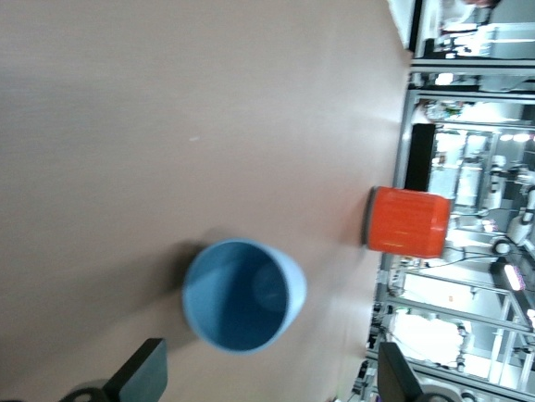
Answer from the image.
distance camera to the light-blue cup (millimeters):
315
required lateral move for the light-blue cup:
left
